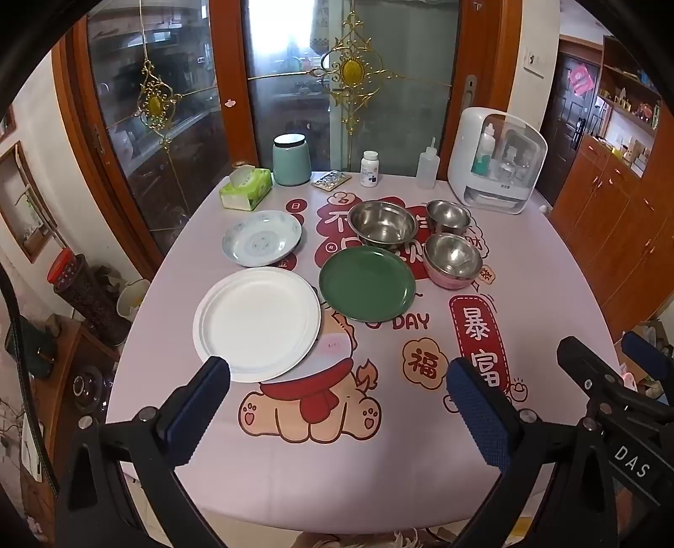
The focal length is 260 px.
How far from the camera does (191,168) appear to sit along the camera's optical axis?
807 mm

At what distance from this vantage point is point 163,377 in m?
0.356

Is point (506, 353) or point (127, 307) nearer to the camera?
point (506, 353)

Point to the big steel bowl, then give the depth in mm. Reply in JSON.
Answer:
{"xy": [382, 222], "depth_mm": 575}

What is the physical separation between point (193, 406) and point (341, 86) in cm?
78.5

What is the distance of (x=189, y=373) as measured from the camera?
0.366 m

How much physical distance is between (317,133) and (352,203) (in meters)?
0.277

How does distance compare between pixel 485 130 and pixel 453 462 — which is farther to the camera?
pixel 485 130

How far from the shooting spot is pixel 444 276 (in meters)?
0.424

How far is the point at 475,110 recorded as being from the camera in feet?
1.595

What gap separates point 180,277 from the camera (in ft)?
1.623

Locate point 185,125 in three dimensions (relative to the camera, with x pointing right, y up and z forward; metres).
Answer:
(-0.518, 0.557, 0.660)

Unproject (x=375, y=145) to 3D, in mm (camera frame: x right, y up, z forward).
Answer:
(126, 443, 728)

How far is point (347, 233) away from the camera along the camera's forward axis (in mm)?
573

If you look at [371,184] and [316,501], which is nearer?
[316,501]

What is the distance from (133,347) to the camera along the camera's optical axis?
0.386 meters

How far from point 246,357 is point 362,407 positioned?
0.197 meters

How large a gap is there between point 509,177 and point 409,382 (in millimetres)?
629
